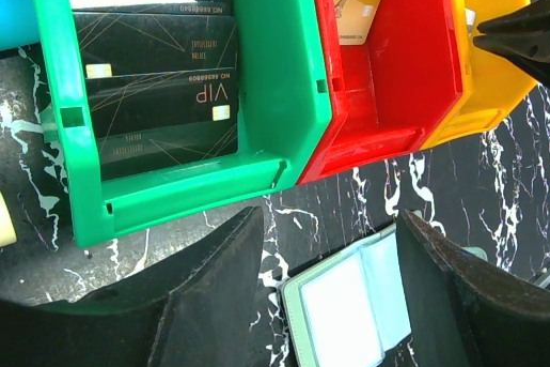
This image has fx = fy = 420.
### depth of the cyan cylinder
No need to be exact. Write numbers in words.
eighteen centimetres

### depth of the green bin at (285, 113)
No need to be exact. Write numbers in words.
twenty-three centimetres

### depth of the red bin at (395, 85)
No need to be exact. Write numbers in words.
thirty-three centimetres

